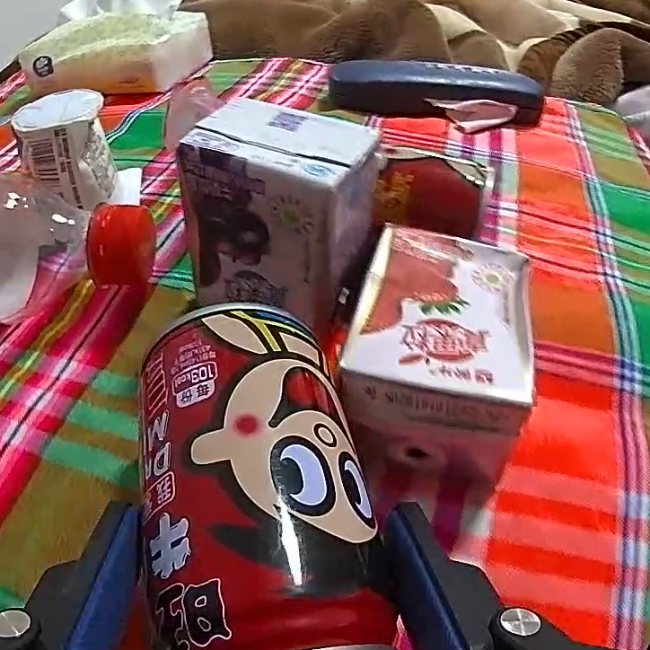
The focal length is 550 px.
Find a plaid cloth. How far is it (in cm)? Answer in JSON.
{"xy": [631, 519], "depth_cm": 13.2}
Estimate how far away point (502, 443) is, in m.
0.130
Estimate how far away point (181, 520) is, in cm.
9.8
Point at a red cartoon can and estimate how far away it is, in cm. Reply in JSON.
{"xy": [258, 519], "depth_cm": 9.4}
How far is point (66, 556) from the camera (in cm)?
14.1
